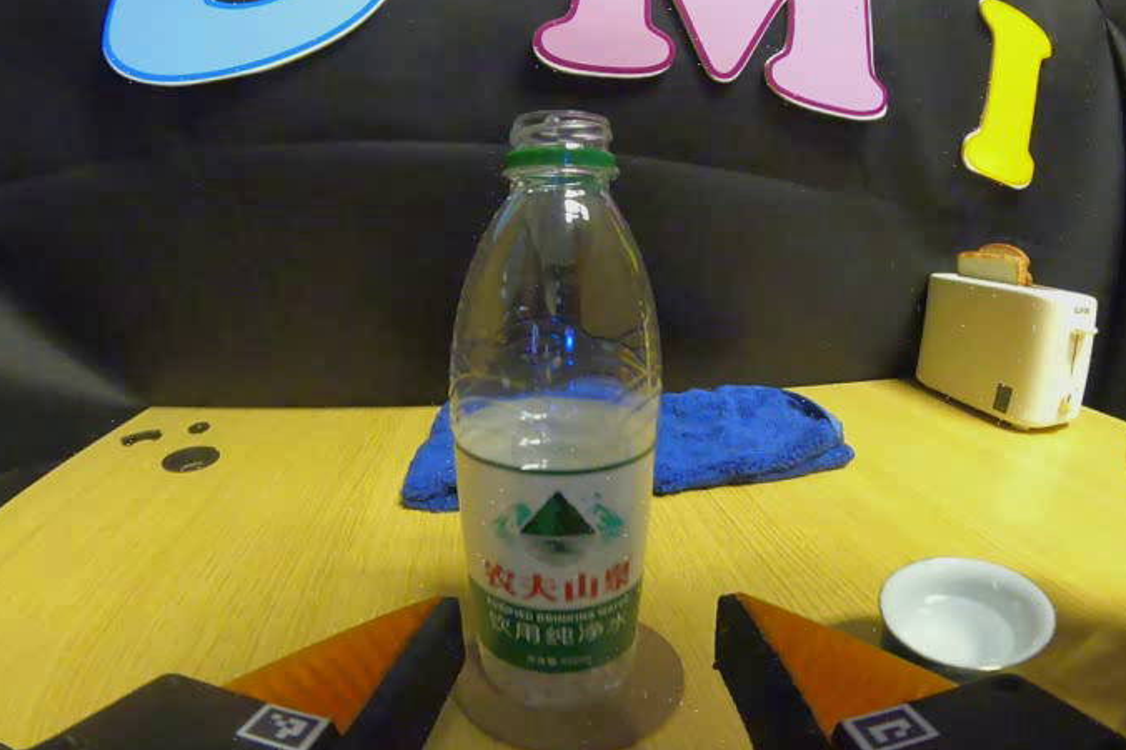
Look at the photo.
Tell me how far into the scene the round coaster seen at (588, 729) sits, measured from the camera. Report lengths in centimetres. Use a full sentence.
Along the camera's viewing axis, the round coaster seen at (588, 729) is 15 cm out.
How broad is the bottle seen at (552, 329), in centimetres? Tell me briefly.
The width of the bottle seen at (552, 329) is 5 cm.
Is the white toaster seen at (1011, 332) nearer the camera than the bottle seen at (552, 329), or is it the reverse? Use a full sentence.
Between the white toaster seen at (1011, 332) and the bottle seen at (552, 329), the lens is nearest to the bottle.
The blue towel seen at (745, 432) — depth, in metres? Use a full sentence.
The depth of the blue towel seen at (745, 432) is 0.41 m.
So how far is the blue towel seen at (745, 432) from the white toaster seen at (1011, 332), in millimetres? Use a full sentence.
The straight-line distance between the blue towel seen at (745, 432) and the white toaster seen at (1011, 332) is 347 mm.
